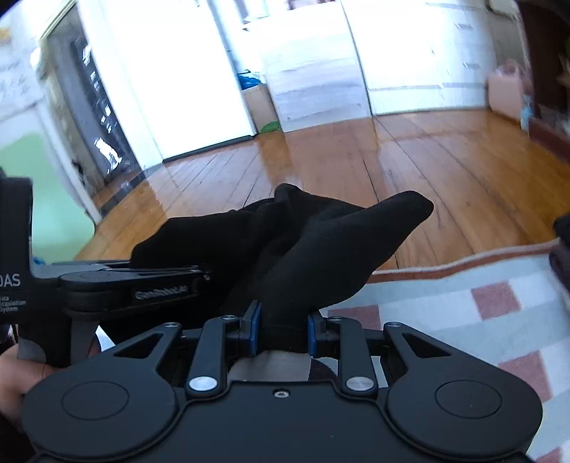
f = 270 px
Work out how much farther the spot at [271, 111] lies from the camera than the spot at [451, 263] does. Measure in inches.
34 inches
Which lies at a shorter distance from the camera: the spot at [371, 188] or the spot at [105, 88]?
the spot at [371, 188]
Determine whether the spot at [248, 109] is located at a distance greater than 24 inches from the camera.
yes
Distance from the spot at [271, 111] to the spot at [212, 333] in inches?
52 inches
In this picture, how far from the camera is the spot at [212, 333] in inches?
3 inches
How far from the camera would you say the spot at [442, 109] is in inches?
39 inches
